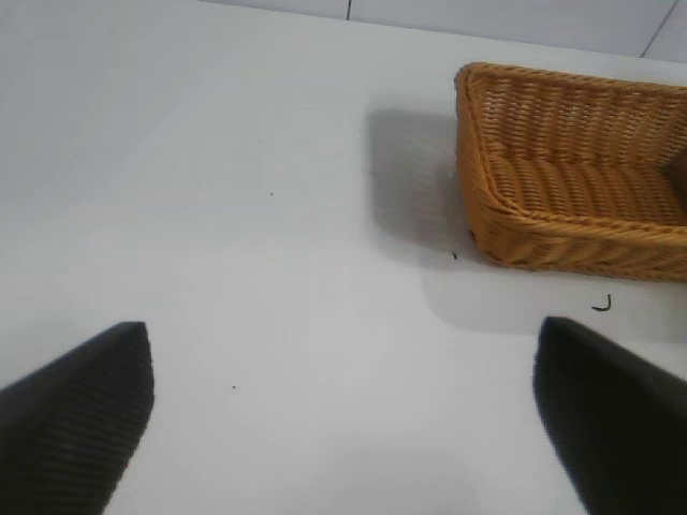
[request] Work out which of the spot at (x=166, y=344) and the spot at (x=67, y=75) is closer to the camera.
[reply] spot at (x=166, y=344)
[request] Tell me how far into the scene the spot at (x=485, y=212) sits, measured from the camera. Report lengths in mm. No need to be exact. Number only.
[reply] 409
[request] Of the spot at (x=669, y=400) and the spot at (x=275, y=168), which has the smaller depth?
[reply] spot at (x=669, y=400)
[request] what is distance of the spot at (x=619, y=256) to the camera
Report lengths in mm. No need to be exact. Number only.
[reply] 441
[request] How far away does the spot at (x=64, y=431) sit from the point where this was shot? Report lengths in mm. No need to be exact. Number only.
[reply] 89
